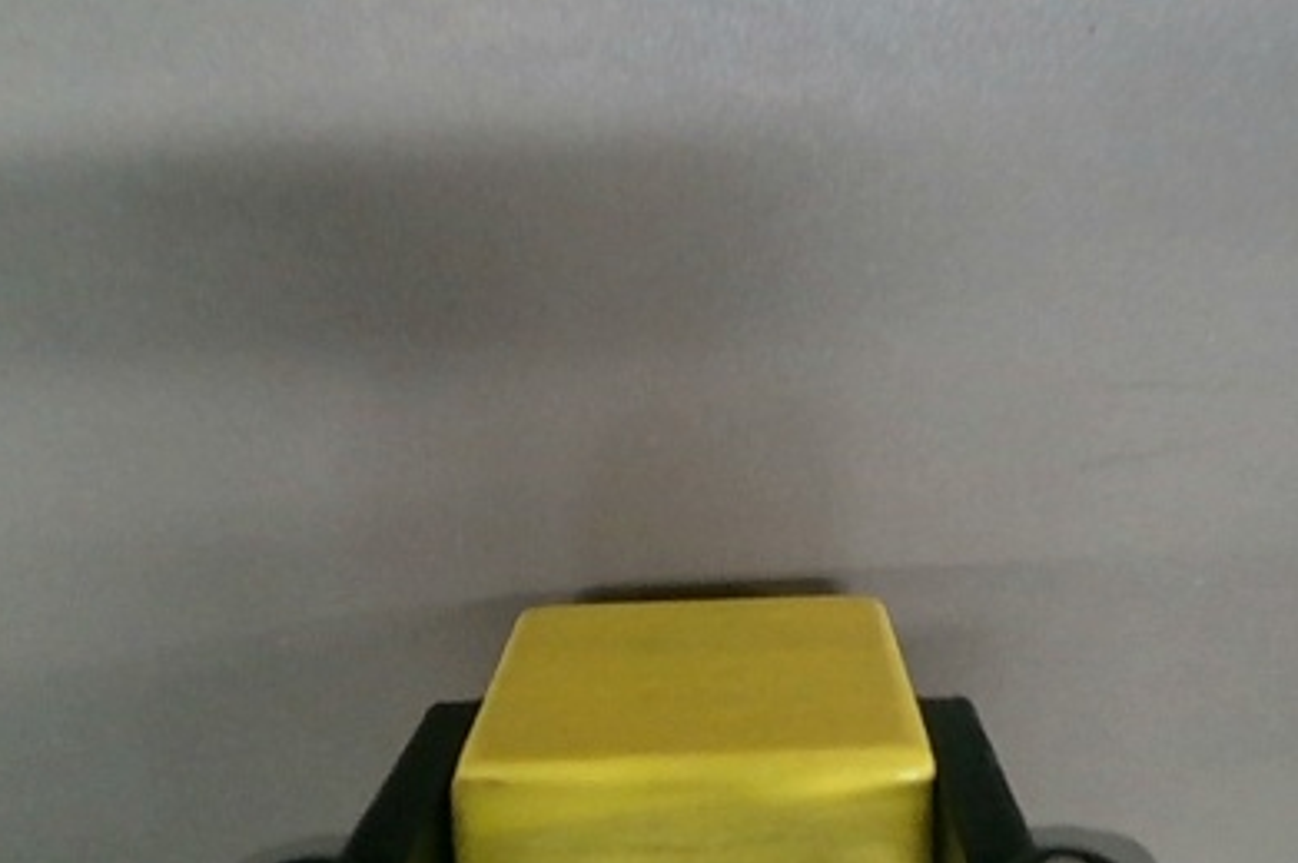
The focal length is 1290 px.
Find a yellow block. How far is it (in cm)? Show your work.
Location: (695, 784)
Opposite edges: (456, 841), (927, 841)
Span in pixels = 927 - 456 = 471 px
Real span ≈ 4.8 cm
Distance = focal length × real span / span in pixels = 1290 × 4.8 / 471 = 13.1 cm
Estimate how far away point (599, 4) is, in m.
0.166
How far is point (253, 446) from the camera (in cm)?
17.2
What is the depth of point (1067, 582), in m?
0.188
